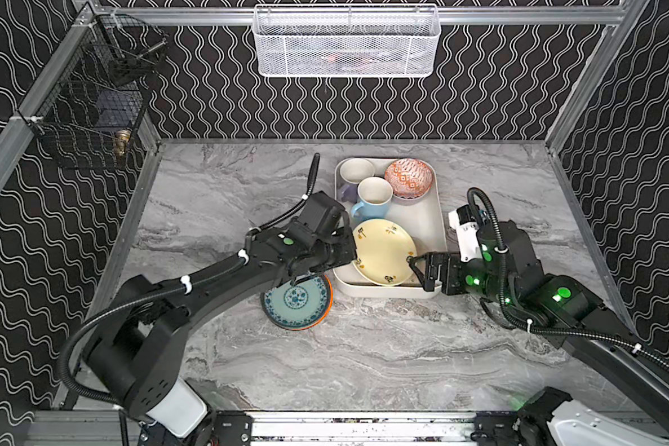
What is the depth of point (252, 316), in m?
0.91
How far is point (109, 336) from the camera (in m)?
0.46
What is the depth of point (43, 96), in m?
0.75
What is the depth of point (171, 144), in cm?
123.9
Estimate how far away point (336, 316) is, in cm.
90.2
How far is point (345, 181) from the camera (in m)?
1.03
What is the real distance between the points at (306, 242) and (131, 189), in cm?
71.7
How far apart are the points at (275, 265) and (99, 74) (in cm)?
73.3
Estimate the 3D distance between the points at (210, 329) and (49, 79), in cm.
57.7
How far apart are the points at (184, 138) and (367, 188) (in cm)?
60.8
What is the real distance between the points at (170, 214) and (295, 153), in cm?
37.1
